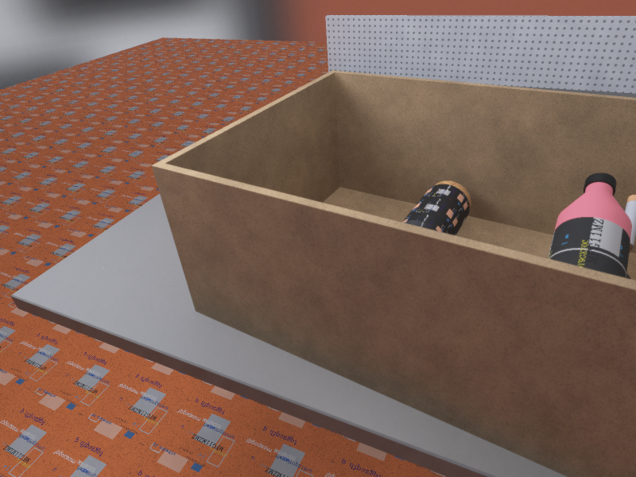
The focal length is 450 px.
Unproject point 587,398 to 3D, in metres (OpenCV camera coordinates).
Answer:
(0.211, 0.125, 0.354)

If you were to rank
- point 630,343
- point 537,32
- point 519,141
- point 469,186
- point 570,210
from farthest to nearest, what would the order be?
point 537,32 → point 469,186 → point 519,141 → point 570,210 → point 630,343

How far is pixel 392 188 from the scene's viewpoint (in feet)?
2.69

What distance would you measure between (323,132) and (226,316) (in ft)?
1.19

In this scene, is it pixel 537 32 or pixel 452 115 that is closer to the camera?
pixel 452 115

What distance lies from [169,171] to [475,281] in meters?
0.33

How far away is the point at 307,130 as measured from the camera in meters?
0.73

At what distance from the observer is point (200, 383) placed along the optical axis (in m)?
1.36

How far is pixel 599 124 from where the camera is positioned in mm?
597

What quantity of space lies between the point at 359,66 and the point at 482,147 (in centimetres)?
90.6

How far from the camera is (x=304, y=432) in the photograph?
47.40 inches

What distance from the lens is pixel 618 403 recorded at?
342mm

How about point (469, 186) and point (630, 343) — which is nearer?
point (630, 343)

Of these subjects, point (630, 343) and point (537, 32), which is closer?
point (630, 343)

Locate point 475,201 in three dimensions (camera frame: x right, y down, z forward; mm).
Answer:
(260, -61, 748)

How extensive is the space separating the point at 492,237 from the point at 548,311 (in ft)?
1.31

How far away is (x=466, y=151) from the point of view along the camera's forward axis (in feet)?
2.34

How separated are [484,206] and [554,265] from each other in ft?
1.47

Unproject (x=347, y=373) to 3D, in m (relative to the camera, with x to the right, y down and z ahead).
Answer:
(0.033, 0.151, 0.510)

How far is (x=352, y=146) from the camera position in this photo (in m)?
0.82

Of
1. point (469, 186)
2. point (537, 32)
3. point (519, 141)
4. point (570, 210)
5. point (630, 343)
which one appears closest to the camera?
point (630, 343)

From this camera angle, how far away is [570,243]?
0.43 m

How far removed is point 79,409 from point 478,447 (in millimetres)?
1248
